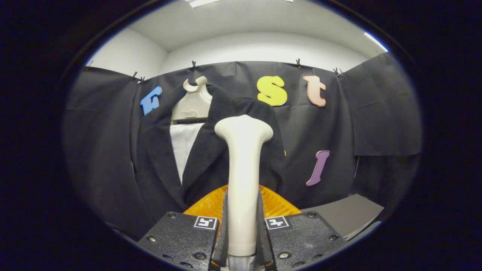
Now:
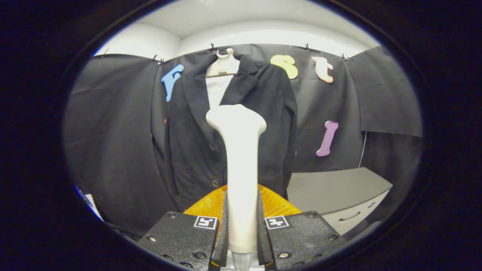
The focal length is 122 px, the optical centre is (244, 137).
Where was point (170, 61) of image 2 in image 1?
[150, 80]
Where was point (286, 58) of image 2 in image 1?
[274, 80]
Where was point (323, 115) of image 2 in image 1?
[314, 145]
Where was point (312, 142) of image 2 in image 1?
[302, 176]
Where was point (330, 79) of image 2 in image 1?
[323, 103]
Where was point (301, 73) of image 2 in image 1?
[291, 98]
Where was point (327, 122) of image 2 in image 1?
[318, 153]
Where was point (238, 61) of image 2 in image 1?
[210, 97]
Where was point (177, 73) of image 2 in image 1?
[155, 96]
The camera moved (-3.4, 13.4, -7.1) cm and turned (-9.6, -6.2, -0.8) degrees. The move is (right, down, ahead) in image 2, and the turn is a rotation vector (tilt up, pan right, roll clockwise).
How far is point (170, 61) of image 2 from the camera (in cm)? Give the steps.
In image 1: (150, 80)
Lens distortion: too large to triangulate
Depth by eye ≈ 74.9 cm
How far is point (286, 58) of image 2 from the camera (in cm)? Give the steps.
In image 1: (274, 80)
Lens distortion: too large to triangulate
Depth by eye ≈ 68.5 cm
